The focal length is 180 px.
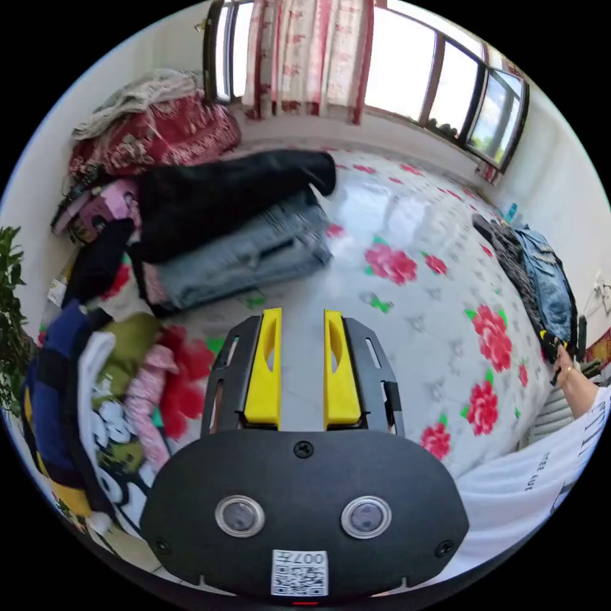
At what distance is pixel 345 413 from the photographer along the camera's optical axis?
0.063 m

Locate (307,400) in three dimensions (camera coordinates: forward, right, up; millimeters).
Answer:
(260, 0, -139)

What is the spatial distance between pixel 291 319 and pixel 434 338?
305mm

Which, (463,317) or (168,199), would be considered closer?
(168,199)

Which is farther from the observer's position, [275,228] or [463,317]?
[463,317]

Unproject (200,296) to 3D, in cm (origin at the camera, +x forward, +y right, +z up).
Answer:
(27.7, -18.3, 2.6)

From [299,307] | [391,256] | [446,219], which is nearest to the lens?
[299,307]

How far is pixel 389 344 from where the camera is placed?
31.6cm

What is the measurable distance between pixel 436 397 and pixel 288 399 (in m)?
0.278

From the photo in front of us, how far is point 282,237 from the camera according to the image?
25.7 centimetres

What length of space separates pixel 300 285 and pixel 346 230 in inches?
9.77

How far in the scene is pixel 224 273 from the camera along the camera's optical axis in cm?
25.0

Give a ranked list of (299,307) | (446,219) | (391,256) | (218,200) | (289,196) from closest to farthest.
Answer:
(218,200), (289,196), (299,307), (391,256), (446,219)

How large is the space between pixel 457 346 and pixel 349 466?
432 millimetres

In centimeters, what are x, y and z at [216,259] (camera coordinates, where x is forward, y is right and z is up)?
(21.9, -12.2, 7.0)

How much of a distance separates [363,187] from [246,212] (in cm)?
68.1

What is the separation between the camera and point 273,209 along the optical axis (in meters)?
0.262

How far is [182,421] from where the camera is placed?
217 mm

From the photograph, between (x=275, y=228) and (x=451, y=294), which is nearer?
(x=275, y=228)

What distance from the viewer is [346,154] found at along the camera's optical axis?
957mm

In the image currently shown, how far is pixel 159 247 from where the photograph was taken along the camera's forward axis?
19.3 centimetres

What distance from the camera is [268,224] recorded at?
0.245m

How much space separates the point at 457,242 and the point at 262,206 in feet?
2.409
